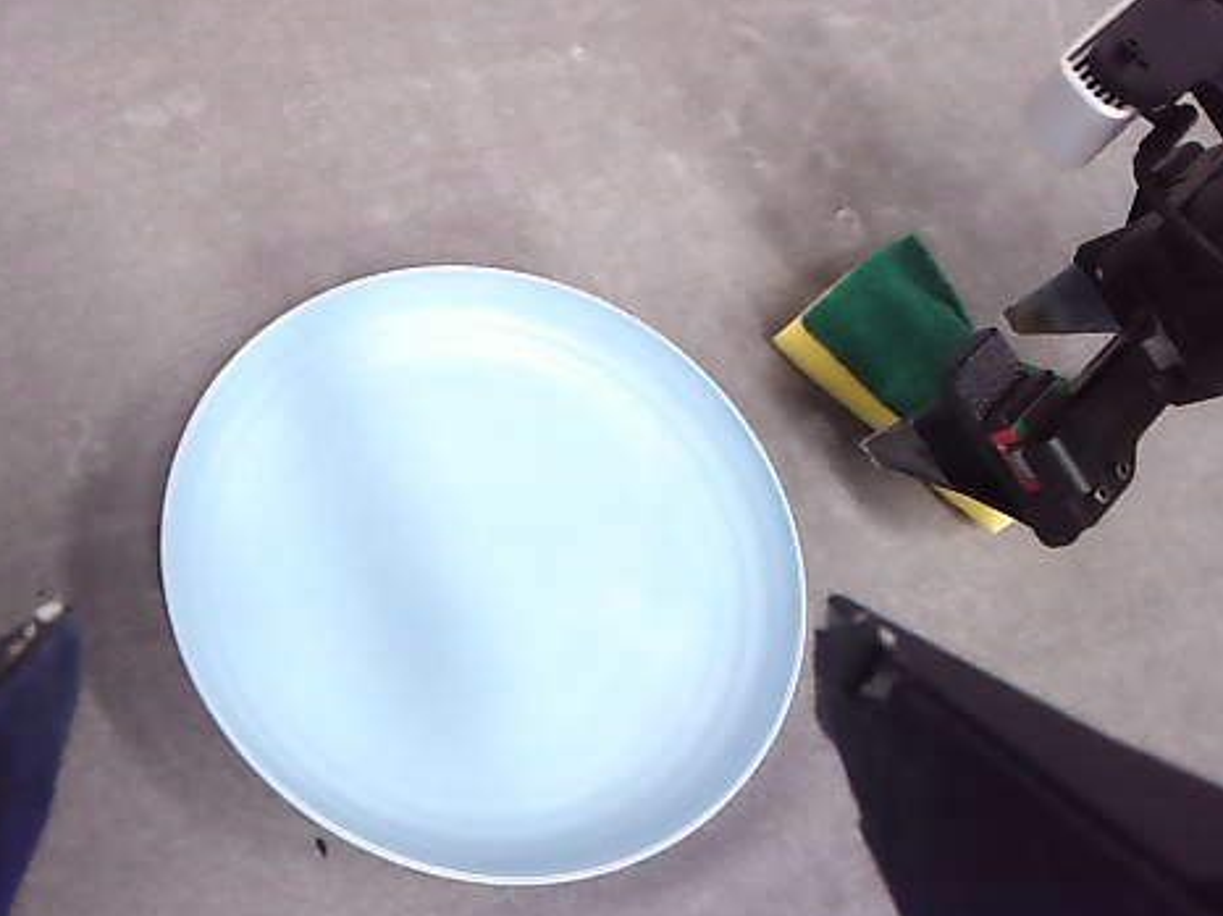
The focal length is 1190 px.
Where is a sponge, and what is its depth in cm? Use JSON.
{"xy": [880, 337], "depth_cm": 43.8}
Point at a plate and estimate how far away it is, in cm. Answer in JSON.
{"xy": [484, 570], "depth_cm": 38.6}
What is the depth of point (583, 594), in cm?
38.8
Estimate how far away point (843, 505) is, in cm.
43.5
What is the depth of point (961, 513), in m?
0.443
